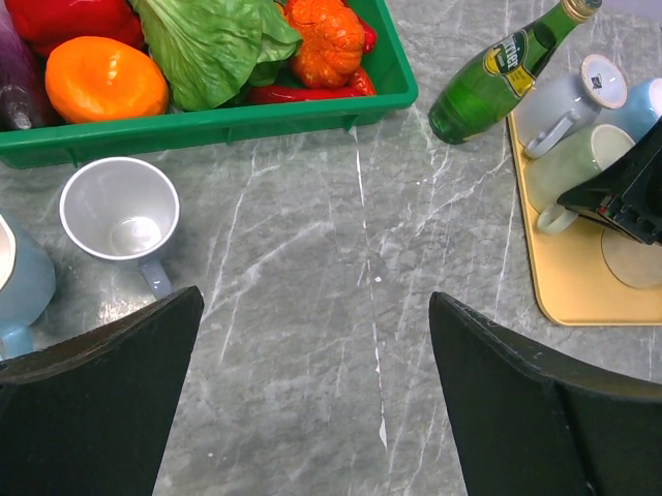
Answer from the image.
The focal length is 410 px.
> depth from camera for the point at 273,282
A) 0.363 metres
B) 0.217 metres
A
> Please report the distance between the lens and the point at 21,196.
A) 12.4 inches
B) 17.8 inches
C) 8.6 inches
A
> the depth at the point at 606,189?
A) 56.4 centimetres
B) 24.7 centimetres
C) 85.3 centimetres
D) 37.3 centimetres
D
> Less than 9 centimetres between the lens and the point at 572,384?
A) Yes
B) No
A
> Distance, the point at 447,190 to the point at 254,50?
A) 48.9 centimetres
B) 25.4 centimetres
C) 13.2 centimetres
B
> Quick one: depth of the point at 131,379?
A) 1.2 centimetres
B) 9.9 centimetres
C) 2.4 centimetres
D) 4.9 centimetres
B
